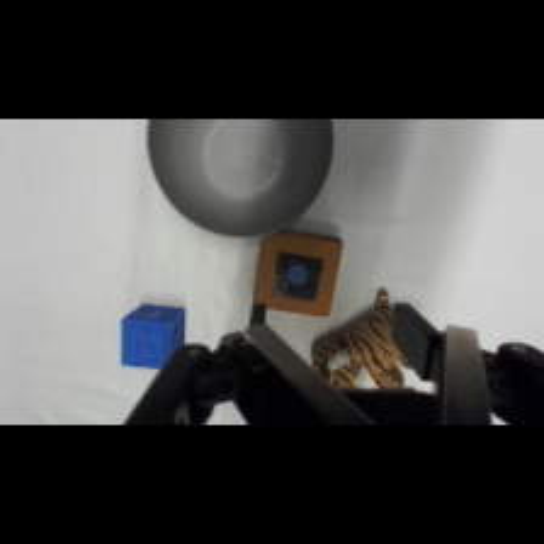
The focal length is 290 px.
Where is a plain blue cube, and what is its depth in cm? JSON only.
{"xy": [151, 333], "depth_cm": 33.3}
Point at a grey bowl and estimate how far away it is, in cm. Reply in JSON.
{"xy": [241, 171], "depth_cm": 34.4}
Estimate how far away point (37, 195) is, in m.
0.352
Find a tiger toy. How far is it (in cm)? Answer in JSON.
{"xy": [365, 353], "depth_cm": 32.7}
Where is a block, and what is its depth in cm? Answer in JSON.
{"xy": [297, 275], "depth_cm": 33.2}
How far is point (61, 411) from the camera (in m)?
0.405
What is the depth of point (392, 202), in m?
0.353
